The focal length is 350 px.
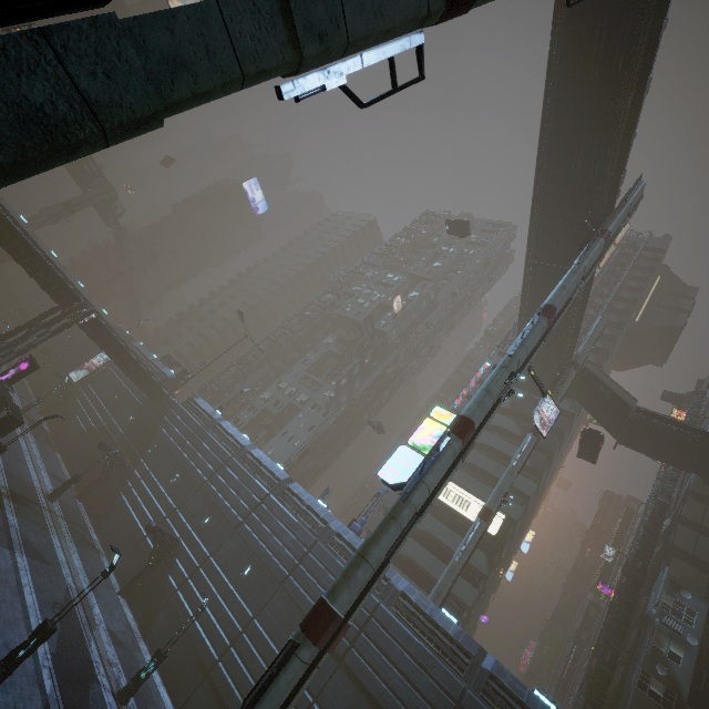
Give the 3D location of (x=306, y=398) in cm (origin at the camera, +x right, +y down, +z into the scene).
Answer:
(-763, 692, 5609)

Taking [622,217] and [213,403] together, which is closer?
[622,217]

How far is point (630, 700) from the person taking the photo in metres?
24.5

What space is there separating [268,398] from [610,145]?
2008 inches

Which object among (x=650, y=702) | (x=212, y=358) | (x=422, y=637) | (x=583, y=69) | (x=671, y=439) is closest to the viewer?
(x=422, y=637)

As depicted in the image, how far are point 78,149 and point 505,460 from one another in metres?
44.2

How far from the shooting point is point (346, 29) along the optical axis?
4.90 meters

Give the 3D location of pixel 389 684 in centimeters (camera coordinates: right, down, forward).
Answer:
(193, 1823, 1961)

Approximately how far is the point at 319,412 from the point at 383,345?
15.8 m

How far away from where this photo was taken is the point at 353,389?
55.1m

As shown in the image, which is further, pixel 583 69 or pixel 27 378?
pixel 27 378

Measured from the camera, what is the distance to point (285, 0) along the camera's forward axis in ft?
14.0

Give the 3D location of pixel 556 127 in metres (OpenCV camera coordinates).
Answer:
(14.41, -16.15, 25.27)

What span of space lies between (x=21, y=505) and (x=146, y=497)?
895 cm

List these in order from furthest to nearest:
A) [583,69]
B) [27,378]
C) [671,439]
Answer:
1. [27,378]
2. [671,439]
3. [583,69]

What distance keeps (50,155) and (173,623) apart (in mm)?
30880

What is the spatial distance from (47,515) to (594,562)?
8524cm

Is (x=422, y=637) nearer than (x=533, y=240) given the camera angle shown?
Yes

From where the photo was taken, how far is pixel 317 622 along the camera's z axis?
11.6m

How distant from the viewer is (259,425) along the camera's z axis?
56031mm

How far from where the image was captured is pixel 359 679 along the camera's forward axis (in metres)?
20.0

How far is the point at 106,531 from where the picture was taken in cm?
3073

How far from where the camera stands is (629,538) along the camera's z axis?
49250 millimetres
